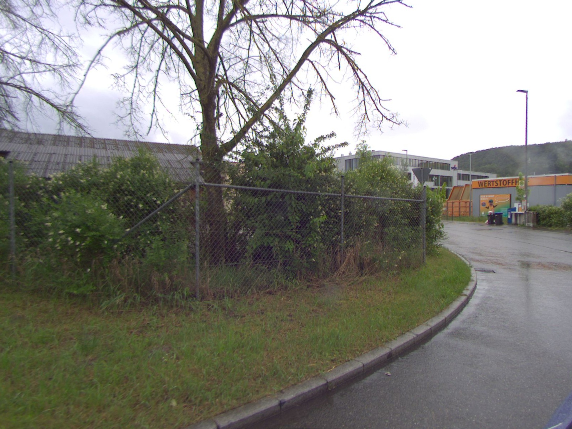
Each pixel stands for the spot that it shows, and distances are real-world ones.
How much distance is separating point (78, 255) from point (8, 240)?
154 centimetres

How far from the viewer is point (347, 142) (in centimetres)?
696

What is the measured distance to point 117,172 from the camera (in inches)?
259

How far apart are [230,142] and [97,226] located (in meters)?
2.97

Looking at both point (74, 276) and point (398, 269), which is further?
point (398, 269)

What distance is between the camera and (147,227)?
666cm

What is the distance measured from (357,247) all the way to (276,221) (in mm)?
1741

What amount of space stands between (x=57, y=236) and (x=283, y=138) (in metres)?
3.90

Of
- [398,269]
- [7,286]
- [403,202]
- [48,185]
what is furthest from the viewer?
[403,202]

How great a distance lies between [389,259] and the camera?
8.17 m

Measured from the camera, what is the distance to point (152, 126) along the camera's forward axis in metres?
7.93

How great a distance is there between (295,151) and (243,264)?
218 centimetres

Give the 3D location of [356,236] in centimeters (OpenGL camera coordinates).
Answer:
(155, -46, -772)

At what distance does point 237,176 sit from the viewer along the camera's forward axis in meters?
7.42

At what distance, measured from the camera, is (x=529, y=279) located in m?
7.80

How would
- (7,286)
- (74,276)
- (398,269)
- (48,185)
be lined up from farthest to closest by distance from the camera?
(398,269)
(48,185)
(7,286)
(74,276)

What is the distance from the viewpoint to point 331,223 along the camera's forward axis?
735cm

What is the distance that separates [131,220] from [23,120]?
17.0ft

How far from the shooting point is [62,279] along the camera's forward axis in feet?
18.7

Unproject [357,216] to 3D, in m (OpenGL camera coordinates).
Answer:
(1.54, -0.05, -7.59)

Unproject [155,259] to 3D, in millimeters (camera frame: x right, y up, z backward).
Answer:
(-2015, -664, -5621)

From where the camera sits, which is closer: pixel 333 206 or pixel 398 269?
pixel 333 206

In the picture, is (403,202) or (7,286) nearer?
(7,286)
